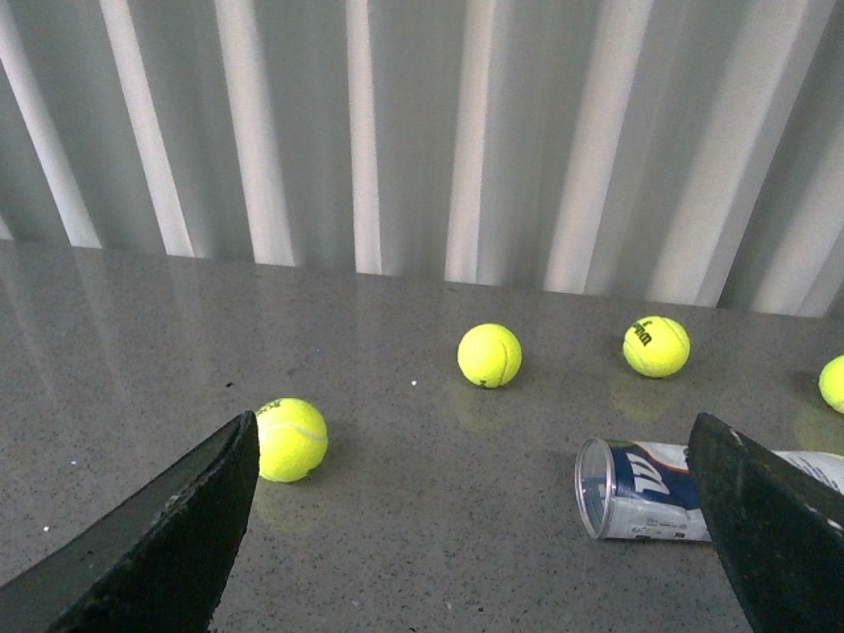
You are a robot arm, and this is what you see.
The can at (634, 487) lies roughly 0.312 m from the fingertips.
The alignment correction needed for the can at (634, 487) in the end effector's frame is 0.140 m to the right and 0.211 m down.
